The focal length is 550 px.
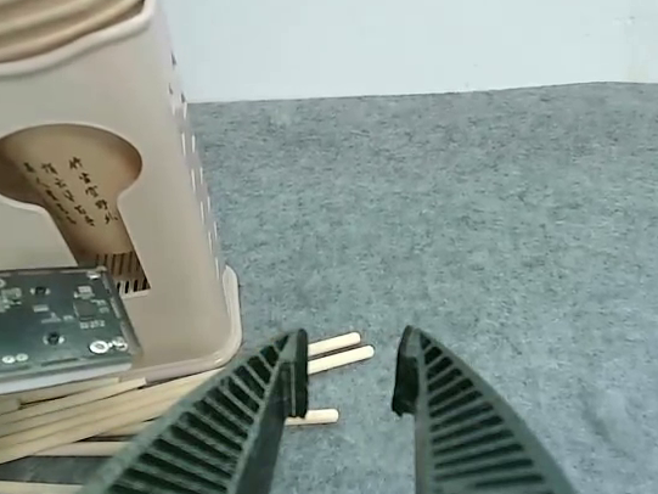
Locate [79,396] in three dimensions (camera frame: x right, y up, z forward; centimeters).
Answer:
(-10.9, -6.5, 24.5)

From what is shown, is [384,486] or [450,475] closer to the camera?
[450,475]

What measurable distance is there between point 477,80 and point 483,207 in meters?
0.160

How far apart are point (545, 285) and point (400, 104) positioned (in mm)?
215

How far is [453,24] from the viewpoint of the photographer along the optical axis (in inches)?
16.53

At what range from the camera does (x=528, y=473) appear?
85 millimetres

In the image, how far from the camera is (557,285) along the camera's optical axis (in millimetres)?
284

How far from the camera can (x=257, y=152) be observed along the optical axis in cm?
40.2

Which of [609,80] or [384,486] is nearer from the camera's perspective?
[384,486]

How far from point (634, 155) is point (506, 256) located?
143 millimetres

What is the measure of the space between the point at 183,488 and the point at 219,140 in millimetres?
362

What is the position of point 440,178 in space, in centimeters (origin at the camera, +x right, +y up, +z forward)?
(7.5, 4.6, 36.3)

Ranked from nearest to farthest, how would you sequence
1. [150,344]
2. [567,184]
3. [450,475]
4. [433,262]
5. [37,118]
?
1. [450,475]
2. [37,118]
3. [150,344]
4. [433,262]
5. [567,184]

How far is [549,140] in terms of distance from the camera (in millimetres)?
389

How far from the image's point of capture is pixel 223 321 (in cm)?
25.7

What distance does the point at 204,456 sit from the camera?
0.087m

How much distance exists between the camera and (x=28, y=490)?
0.219m

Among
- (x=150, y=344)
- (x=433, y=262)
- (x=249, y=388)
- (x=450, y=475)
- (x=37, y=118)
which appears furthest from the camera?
(x=433, y=262)

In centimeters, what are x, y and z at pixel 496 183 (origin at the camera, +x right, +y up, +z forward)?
(10.9, 4.2, 35.4)

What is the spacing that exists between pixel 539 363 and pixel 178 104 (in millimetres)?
190

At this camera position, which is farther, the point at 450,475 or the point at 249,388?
the point at 249,388

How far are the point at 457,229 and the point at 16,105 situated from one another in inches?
9.22

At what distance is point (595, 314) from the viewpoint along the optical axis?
26.9cm
